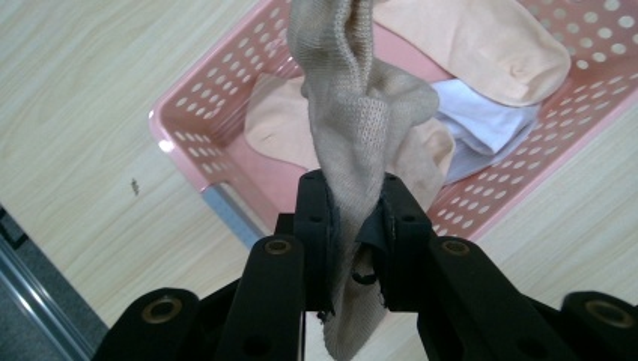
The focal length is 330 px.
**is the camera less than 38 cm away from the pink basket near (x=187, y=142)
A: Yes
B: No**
A

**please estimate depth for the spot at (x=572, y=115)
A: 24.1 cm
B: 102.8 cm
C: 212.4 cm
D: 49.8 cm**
A

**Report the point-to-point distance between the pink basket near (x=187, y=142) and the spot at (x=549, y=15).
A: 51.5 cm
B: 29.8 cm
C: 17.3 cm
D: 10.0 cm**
B

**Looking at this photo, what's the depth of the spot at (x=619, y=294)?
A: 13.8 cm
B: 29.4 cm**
B

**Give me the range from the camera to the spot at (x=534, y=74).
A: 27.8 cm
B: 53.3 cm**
A

